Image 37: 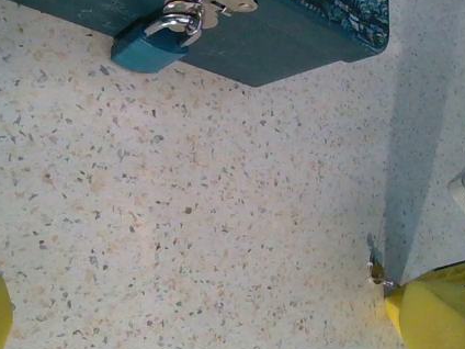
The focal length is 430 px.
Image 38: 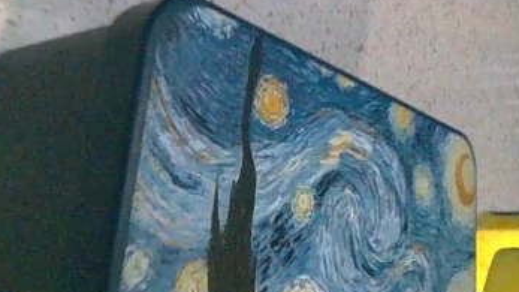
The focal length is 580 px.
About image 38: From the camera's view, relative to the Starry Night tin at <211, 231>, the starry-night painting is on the right.
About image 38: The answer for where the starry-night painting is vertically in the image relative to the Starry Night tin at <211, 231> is down.
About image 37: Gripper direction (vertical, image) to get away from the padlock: down.
